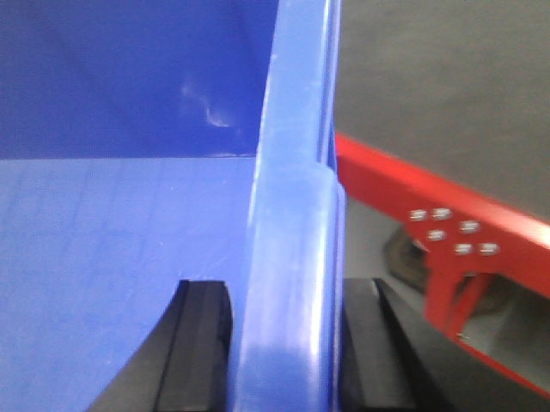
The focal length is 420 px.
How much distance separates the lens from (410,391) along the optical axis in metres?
0.075

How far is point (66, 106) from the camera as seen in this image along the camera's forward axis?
275 mm

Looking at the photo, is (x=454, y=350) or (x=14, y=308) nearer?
(x=454, y=350)

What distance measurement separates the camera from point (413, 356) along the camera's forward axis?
7.6 centimetres

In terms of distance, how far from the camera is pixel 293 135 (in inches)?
4.03

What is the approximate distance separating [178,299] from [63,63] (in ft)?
0.665

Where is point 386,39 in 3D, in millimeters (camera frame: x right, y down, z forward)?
(192, -266, 736)

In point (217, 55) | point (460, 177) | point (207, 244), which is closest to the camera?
point (217, 55)

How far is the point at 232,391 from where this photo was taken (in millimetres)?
77

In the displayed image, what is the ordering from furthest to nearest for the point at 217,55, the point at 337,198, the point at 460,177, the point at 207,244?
the point at 460,177
the point at 207,244
the point at 217,55
the point at 337,198

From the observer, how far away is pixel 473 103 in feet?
2.043

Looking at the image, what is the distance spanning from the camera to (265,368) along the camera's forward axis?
0.252 ft

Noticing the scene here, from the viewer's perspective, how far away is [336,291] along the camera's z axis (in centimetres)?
8.9

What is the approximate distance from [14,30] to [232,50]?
0.118 metres

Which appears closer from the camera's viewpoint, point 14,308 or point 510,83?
point 14,308

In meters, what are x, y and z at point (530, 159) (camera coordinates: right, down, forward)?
(0.325, -0.043, 0.543)

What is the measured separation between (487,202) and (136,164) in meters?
0.413

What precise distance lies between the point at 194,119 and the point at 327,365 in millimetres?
228

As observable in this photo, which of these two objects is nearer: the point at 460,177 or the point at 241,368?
the point at 241,368

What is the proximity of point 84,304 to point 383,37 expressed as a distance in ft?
2.142

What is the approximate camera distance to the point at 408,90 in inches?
26.14

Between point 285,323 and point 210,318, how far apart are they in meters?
0.020

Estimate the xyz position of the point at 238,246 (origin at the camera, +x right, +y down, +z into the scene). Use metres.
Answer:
(-0.025, 0.037, 0.290)
